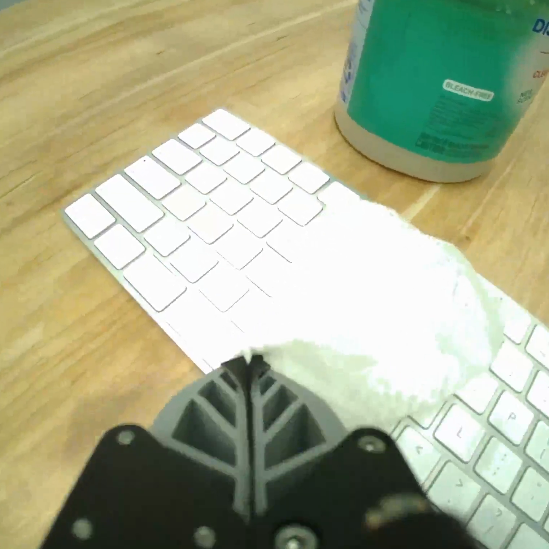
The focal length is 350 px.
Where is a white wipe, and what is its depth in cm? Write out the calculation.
Location: (387, 320)
Edges: (291, 273), (470, 378)
Span in the image = sqrt((470 - 291)^2 + (378 - 273)^2) = 208 px
Actual span: about 8.0 cm
Depth = focal length * actual span / span in the image = 350 * 8.0 / 208 = 13.5 cm
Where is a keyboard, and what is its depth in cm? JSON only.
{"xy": [227, 253], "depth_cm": 15.6}
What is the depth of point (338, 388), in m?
0.121
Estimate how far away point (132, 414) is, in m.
0.125
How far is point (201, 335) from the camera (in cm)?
13.7
